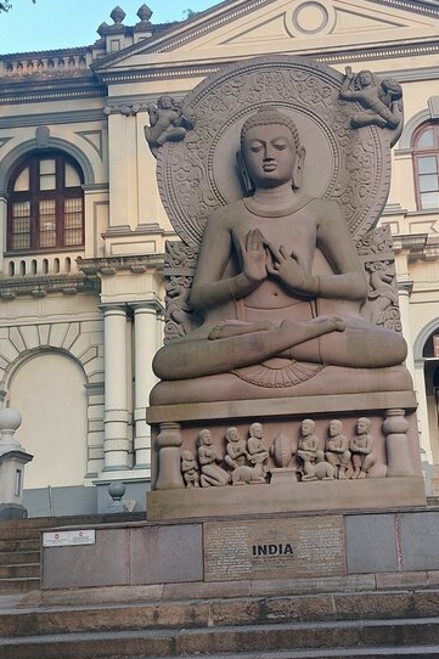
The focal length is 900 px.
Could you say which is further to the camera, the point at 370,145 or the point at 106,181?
the point at 106,181

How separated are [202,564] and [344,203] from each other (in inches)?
167

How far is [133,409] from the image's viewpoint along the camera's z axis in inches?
935

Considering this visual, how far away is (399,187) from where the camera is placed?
25177 millimetres

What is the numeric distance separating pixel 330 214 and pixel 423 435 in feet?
48.4

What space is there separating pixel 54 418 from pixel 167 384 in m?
16.4

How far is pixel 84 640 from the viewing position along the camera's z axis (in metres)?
6.26

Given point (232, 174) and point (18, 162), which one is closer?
point (232, 174)

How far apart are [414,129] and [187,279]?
17.5m

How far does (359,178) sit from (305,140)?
750mm

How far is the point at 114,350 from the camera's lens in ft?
78.6

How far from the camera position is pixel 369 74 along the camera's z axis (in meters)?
10.2

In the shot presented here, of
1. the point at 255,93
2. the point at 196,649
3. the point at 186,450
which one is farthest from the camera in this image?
the point at 255,93

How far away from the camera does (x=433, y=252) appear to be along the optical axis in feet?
79.9

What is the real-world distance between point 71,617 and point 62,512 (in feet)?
55.6

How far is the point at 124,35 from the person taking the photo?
27360 millimetres

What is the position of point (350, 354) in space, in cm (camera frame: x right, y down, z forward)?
(125, 24, 864)

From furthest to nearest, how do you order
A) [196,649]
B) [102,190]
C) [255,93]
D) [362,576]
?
[102,190] → [255,93] → [362,576] → [196,649]

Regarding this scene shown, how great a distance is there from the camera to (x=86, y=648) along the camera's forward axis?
245 inches

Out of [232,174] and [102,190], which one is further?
[102,190]

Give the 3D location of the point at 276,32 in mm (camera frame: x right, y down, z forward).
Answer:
(1626, -8453, 26056)

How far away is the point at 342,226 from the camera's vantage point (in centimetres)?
945

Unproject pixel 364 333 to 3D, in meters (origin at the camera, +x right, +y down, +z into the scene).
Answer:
(1.39, 0.04, 8.70)
